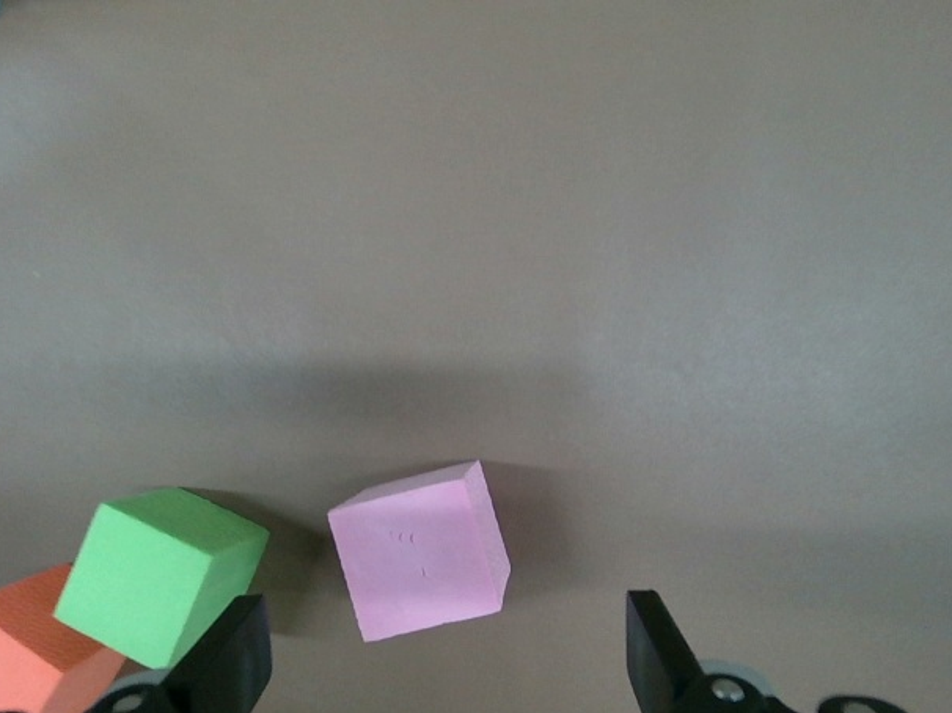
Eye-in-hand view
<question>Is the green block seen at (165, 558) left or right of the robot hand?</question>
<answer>Left.</answer>
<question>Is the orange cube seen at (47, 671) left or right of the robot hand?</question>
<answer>Left.</answer>
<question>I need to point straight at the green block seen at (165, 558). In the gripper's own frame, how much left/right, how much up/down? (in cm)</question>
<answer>13.5 cm left and 3.4 cm down.</answer>
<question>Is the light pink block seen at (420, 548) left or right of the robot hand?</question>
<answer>Left.</answer>
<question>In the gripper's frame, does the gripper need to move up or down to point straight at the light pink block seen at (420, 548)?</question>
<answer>Down.</answer>
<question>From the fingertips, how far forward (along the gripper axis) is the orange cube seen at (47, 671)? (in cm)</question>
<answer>About 10.8 cm.</answer>
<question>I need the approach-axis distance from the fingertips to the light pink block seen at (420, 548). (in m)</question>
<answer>About 0.094 m.</answer>
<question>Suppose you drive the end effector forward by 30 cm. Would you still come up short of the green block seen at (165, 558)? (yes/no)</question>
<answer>No.</answer>
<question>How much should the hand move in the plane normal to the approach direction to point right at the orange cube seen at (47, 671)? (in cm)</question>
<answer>19.3 cm left and 8.9 cm down.</answer>
